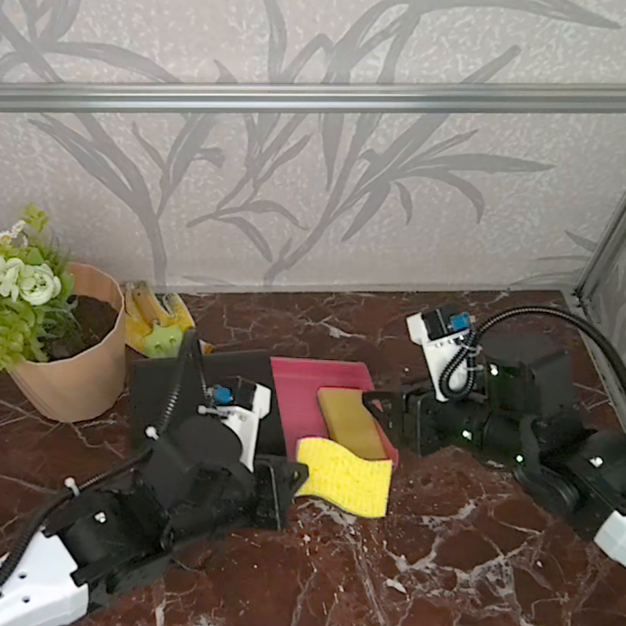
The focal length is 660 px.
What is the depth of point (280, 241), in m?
1.19
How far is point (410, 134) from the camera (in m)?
1.03
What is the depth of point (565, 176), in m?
1.09
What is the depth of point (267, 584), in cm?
88.4
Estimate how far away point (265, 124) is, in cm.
101.7
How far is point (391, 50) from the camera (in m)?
0.94
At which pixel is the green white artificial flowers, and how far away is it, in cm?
(0, 301), 81.3 cm
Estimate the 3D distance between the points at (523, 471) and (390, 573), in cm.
40.3
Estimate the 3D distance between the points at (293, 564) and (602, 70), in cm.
82.4
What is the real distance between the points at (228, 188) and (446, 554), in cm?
65.8
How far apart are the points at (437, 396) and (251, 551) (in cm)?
39.9
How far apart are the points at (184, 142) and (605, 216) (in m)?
0.73
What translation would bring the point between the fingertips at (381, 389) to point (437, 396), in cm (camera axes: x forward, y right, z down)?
-9.9, 3.5, 0.1
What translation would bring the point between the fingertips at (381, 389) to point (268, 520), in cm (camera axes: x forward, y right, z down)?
-12.4, -13.2, 11.6
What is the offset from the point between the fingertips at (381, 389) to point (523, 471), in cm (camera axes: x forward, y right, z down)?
-20.0, 7.7, 5.6
